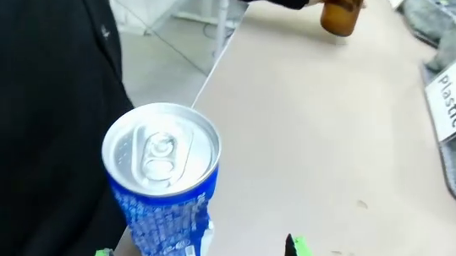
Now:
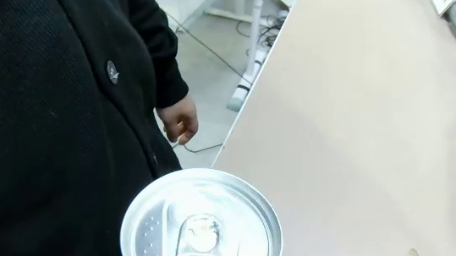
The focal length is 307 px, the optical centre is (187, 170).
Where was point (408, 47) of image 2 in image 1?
[358, 37]
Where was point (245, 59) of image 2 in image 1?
[212, 60]
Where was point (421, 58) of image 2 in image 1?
[371, 46]
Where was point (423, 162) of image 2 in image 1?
[369, 131]
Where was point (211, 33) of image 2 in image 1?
[178, 35]
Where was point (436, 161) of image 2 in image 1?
[382, 130]
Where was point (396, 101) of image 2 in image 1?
[343, 81]
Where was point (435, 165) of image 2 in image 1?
[380, 133]
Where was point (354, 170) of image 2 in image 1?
[302, 136]
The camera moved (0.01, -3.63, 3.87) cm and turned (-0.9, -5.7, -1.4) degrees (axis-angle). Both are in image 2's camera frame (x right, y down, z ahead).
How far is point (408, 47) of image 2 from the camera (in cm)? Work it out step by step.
Same point in image 1: (358, 37)
Lens distortion: too large to triangulate
Depth: about 34.0 cm
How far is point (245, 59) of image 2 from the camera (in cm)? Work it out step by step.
Same point in image 1: (212, 60)
Lens distortion: too large to triangulate
Depth: about 163.8 cm
